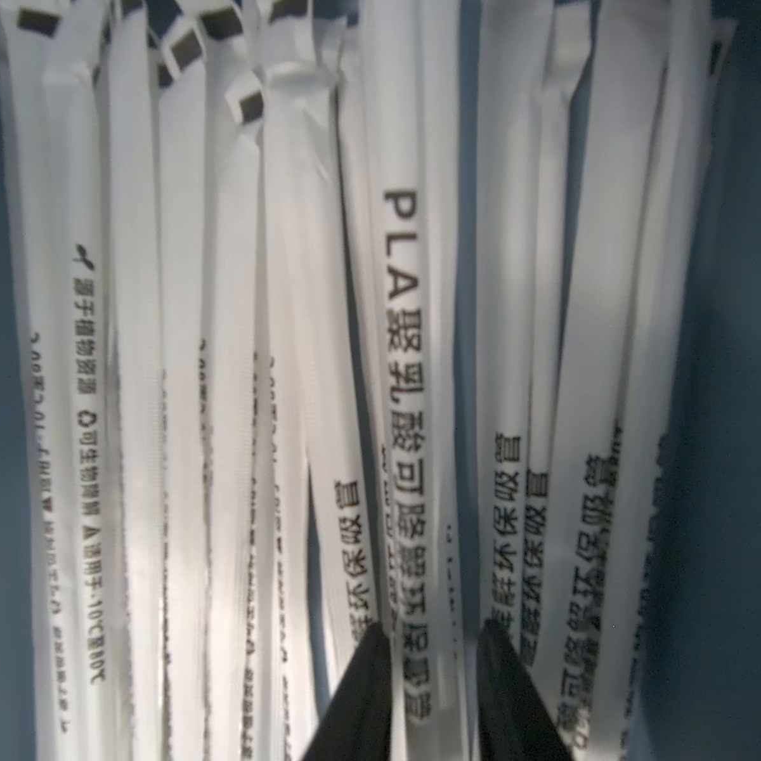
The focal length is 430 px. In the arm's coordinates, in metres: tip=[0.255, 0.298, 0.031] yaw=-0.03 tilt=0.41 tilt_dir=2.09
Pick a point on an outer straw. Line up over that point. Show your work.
Outer straw: pixel (630, 40)
Going straight down, the gripper lands at: (420, 633)
Offset right in the image ≈ 0.039 m
Offset up in the image ≈ 0.113 m
Image right, in the arm's axes = (cos(yaw), sin(yaw)) = (cos(-0.03), sin(-0.03)) = (1.000, -0.030)
Image up, in the arm's axes = (-sin(yaw), cos(yaw)) = (0.030, 1.000)
Move = offset right × image right + offset up × image up = 0.039 × (1.000, -0.030) + 0.113 × (0.030, 1.000) = (0.042, 0.112) m
Goal = tip + move = (0.255, 0.298) + (0.042, 0.112) = (0.297, 0.410) m
Length of the move = √(0.042² + 0.112²) = 0.120 m
Already lined up (within 0.02 m)? 0.120 ≥ 0.02, so no
